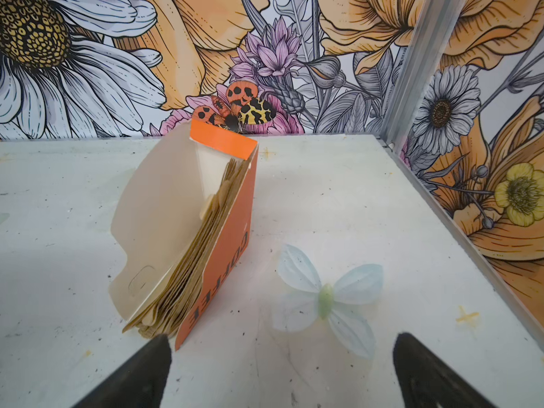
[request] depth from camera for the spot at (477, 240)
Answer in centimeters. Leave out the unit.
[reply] 29.8
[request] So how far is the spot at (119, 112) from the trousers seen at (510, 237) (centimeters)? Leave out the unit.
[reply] No trousers visible.
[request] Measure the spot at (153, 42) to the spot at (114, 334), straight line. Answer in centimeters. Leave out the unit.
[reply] 36.3
